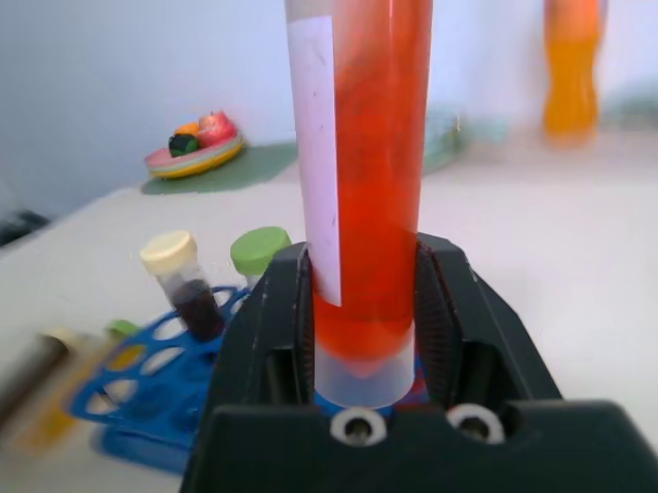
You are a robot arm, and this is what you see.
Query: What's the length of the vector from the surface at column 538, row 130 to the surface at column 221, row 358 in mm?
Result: about 615 millimeters
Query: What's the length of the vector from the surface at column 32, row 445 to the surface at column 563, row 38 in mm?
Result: about 633 millimeters
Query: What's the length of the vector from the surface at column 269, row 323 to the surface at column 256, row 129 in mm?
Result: about 807 millimeters
